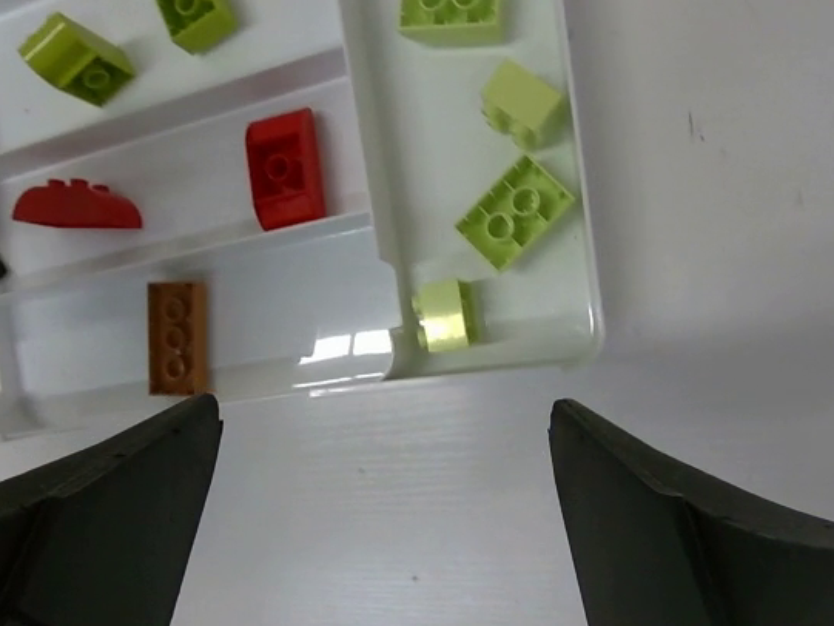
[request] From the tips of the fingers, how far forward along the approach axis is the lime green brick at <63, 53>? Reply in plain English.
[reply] The remaining forward travel before the fingers are even with the lime green brick at <63, 53> is 23.1 cm.
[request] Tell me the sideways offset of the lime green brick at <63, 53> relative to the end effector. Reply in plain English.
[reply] The side-to-side move that centers the gripper on the lime green brick at <63, 53> is 17.4 cm to the left.
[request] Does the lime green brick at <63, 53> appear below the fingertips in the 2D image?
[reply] No.
